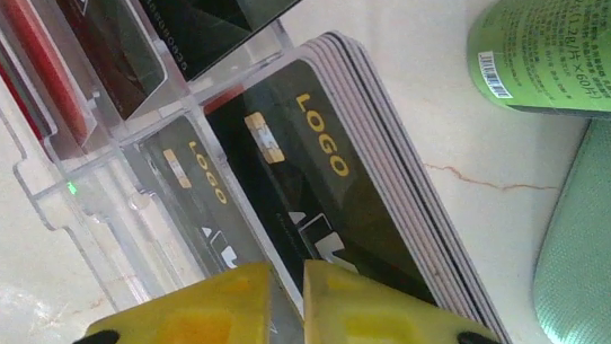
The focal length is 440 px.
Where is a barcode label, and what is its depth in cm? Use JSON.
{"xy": [487, 63], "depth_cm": 16.5}
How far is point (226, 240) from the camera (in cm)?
10.9
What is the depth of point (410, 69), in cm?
18.1
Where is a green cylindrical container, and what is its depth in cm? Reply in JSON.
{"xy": [557, 46], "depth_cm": 12.5}
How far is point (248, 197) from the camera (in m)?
0.098
